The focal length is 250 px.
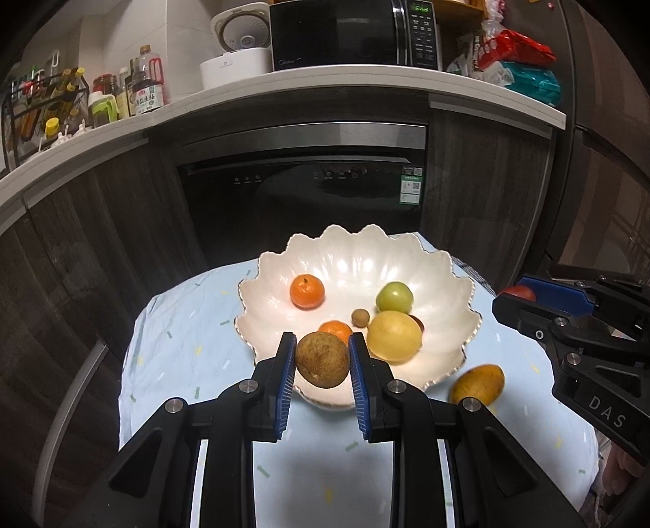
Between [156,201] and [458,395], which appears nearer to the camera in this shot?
[458,395]

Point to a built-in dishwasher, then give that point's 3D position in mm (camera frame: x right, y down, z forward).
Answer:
(301, 191), at (-47, -189, 533)

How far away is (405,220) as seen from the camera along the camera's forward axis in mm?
536

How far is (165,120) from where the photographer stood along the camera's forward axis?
41.5 cm

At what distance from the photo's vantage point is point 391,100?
1.238 feet

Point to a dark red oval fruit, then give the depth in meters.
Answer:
(518, 291), 0.118 meters

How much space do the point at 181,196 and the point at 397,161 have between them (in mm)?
546

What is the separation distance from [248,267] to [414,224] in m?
0.373

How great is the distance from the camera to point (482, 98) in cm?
30.2

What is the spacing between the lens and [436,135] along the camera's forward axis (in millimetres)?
403

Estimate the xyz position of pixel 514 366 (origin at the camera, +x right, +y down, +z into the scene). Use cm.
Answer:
(24.7, 11.5, 23.5)

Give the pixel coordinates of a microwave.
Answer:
(349, 34)

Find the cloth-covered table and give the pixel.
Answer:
(179, 336)

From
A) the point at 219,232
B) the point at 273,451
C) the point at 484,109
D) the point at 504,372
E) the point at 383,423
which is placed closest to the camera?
the point at 383,423

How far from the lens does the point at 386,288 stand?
11.71 inches

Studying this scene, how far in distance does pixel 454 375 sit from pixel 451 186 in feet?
1.299

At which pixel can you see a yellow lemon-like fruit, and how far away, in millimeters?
(393,334), 244 millimeters

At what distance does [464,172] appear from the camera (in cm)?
43.6

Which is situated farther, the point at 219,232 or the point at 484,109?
the point at 219,232

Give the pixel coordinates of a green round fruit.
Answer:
(393,296)

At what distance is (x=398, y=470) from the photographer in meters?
0.049

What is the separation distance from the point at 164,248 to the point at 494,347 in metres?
0.742

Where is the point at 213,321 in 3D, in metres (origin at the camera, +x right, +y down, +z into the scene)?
(-0.160, 0.065, 0.338)
